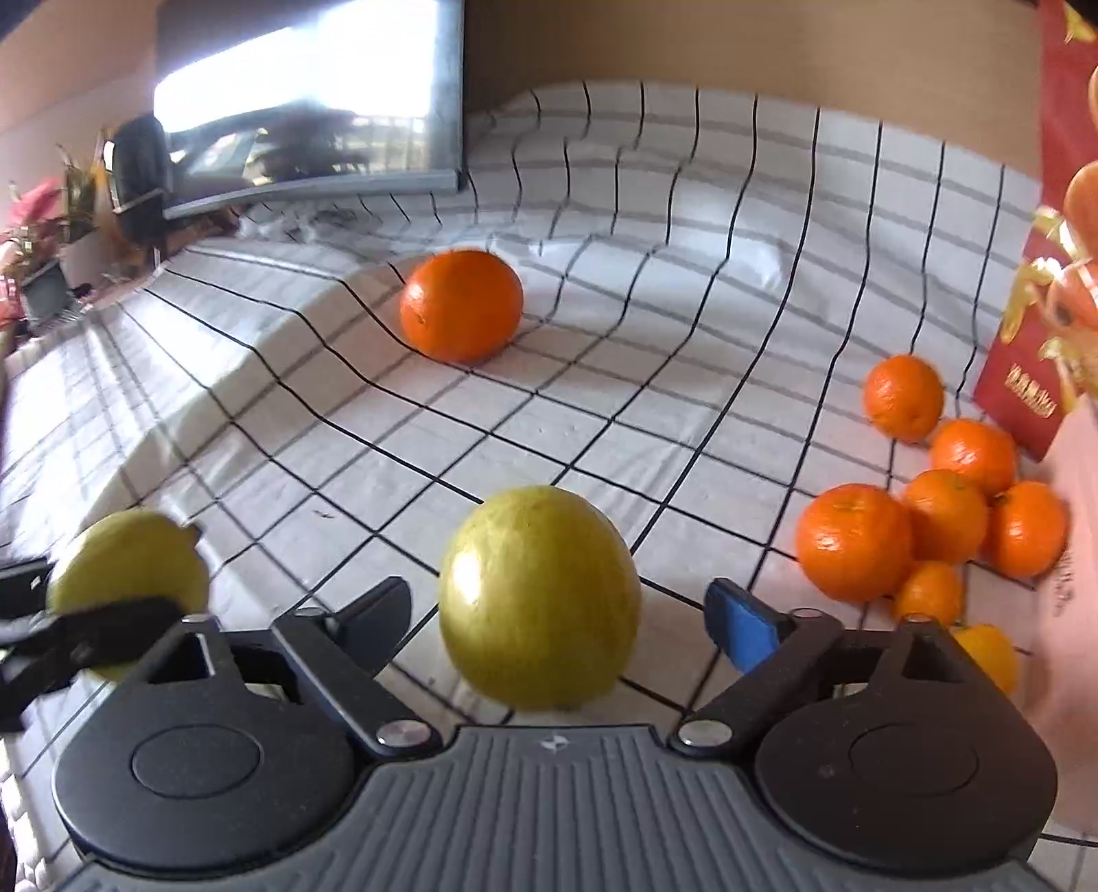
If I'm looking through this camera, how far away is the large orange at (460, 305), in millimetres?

270 millimetres

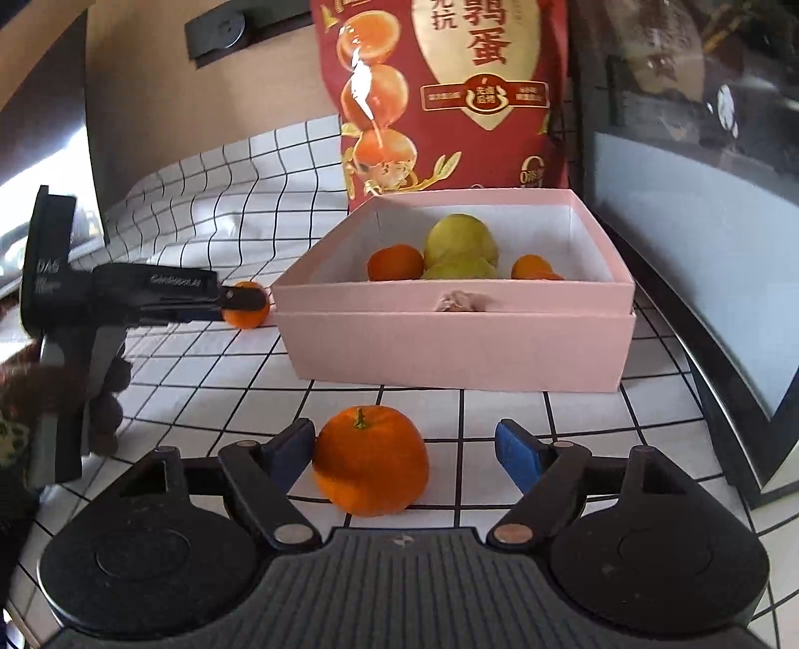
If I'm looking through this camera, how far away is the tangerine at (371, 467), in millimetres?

119 millimetres

